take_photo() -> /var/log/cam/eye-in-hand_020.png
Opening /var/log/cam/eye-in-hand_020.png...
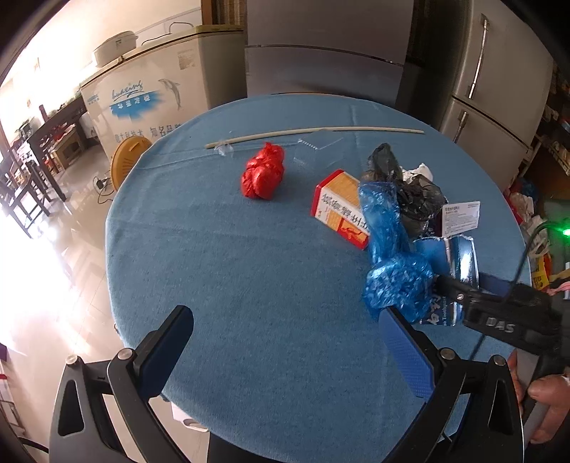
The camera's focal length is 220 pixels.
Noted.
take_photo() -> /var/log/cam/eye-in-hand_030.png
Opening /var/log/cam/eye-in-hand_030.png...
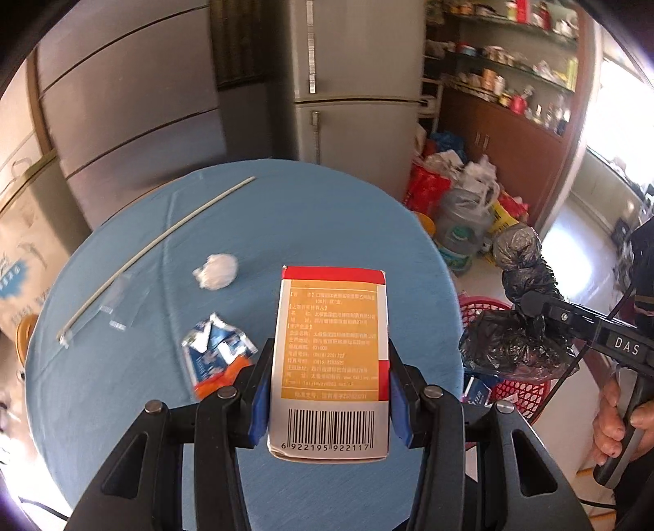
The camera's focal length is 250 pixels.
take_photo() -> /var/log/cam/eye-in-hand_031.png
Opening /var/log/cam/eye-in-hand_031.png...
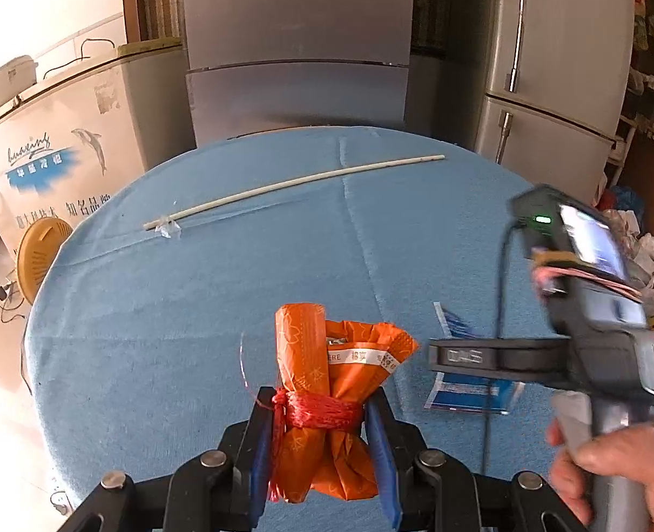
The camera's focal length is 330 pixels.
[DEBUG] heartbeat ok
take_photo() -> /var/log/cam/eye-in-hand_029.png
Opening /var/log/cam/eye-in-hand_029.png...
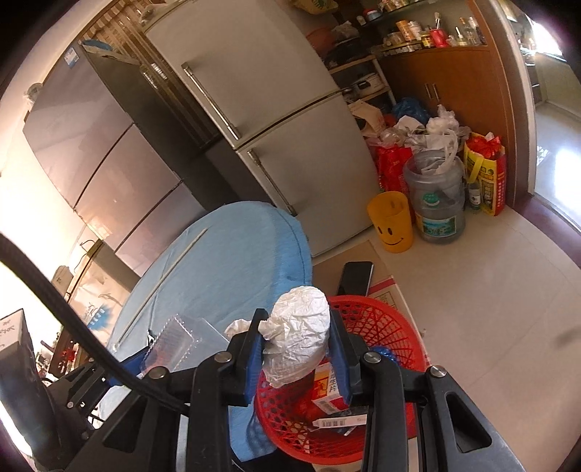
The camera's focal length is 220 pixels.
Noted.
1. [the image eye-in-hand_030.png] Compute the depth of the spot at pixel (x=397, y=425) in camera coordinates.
3 inches
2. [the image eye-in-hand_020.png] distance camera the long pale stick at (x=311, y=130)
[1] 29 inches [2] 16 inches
2
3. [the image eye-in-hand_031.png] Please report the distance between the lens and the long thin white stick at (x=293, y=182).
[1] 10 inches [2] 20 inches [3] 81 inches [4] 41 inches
2
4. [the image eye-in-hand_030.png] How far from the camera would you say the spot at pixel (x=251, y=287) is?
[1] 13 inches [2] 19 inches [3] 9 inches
1
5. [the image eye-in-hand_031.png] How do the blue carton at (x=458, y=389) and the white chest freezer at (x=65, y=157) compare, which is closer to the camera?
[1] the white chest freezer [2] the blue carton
2
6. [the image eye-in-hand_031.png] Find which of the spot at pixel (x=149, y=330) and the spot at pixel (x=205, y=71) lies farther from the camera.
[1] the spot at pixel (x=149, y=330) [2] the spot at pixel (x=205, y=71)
2
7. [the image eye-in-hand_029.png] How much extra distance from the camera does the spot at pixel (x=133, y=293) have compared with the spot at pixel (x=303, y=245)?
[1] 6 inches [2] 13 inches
2
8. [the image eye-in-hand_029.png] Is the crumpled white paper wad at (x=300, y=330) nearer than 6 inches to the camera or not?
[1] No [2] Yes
2
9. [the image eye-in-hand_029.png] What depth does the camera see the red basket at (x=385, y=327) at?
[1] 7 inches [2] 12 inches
2
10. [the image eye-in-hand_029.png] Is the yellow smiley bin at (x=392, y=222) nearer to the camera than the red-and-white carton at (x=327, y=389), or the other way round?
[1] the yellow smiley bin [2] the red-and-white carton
2
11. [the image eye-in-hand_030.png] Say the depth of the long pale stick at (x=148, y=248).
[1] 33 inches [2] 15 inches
2
